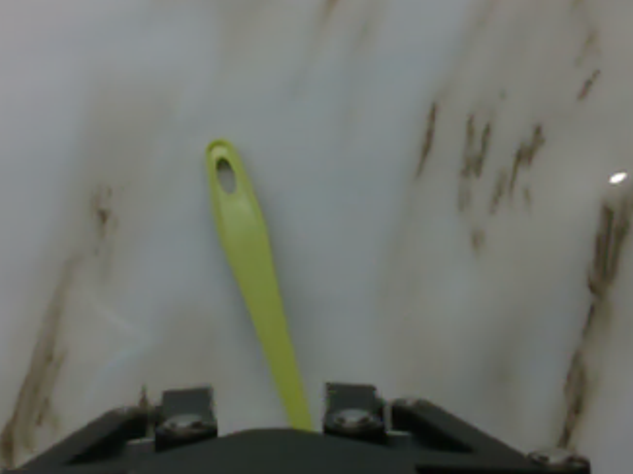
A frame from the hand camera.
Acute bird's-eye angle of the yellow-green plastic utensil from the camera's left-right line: 75°
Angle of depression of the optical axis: 86°
